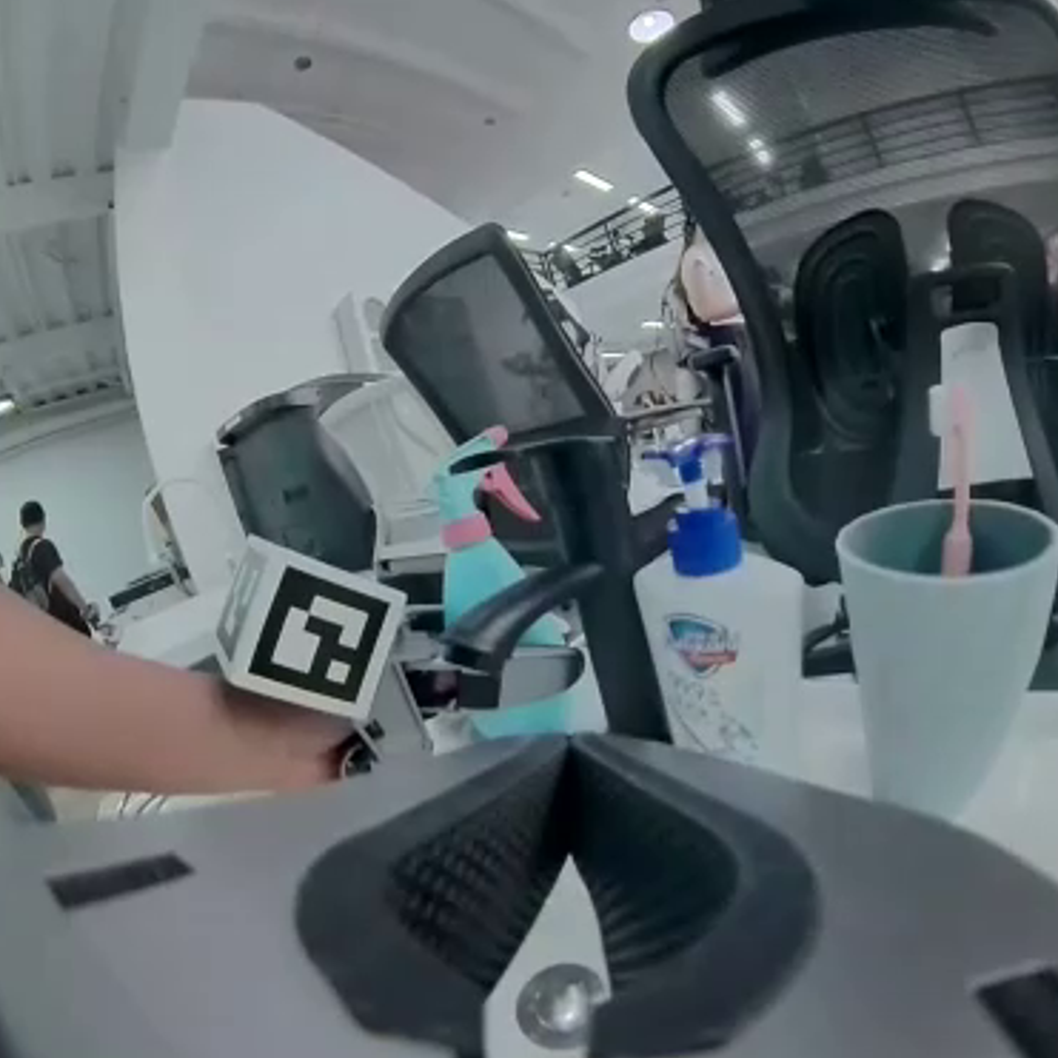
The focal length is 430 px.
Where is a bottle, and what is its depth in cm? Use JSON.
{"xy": [720, 608], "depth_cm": 16.1}
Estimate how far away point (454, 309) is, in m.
0.671
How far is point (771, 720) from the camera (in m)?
0.163
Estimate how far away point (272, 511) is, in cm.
133.8
